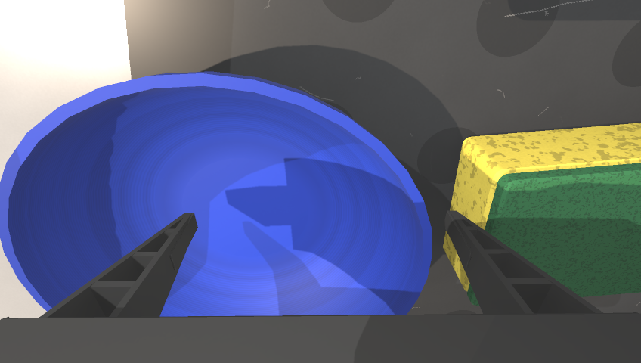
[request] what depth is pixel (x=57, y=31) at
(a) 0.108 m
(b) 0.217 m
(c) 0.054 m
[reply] (a)
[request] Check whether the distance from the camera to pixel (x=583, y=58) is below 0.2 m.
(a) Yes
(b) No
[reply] (a)
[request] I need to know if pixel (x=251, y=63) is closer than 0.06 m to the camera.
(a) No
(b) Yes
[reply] (a)
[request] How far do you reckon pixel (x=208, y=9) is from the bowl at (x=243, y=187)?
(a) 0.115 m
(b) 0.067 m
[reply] (b)
